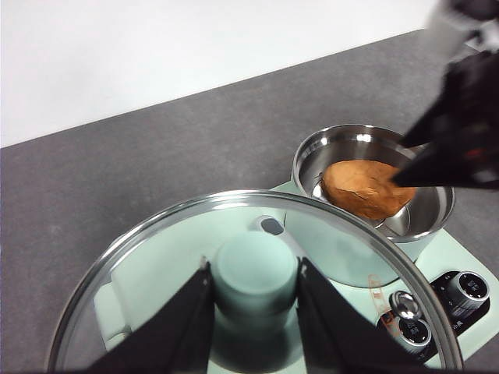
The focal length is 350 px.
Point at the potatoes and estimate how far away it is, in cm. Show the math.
Location: (366, 189)
Edges: (322, 176), (409, 200)
Apparent span = √((409 − 322)² + (200 − 176)²) = 90 px
Physical span ≈ 9.1 cm
Depth = focal length × physical span / apparent span = 350 × 9.1 / 90 = 35.4 cm
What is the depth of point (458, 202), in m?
0.526
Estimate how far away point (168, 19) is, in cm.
56.8
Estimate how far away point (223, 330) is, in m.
0.119
